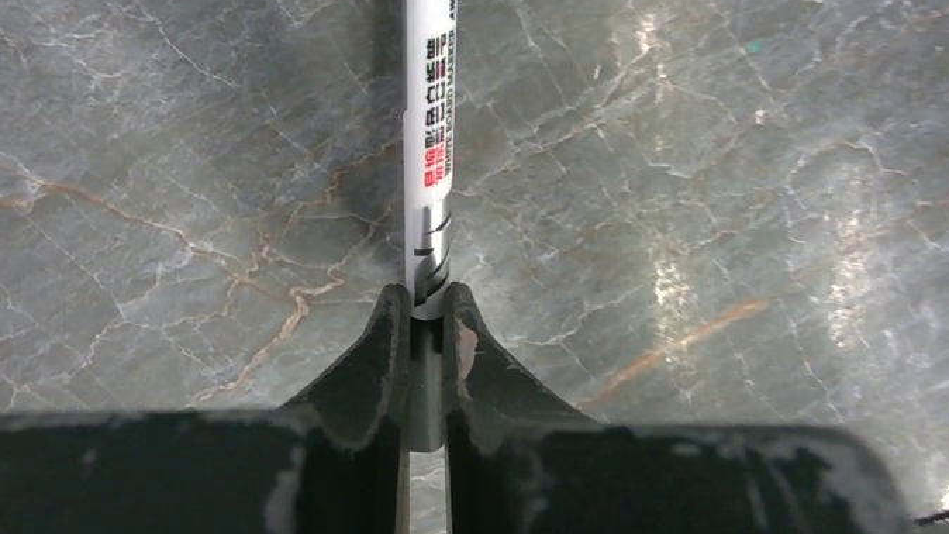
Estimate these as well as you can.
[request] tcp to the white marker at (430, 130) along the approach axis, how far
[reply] The white marker at (430, 130) is 0.6 inches ahead.
